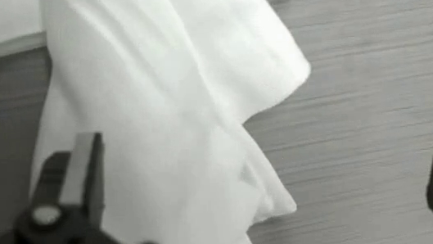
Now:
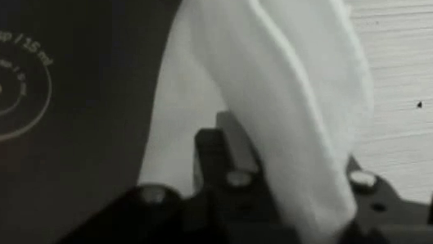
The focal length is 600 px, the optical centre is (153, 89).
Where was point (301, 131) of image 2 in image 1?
moved
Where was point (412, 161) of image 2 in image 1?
out of view
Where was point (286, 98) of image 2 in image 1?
moved
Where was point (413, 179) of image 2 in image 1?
out of view
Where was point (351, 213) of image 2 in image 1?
on the gripper
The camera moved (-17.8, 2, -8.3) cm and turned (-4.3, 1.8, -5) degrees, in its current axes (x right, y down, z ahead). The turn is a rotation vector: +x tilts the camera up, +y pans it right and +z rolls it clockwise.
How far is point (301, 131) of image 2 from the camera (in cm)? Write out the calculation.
Same point in image 1: it moved, so can't triangulate
Depth: about 12.9 cm
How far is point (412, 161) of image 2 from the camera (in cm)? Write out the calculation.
Same point in image 1: out of view, so can't triangulate
Depth: about 38.8 cm
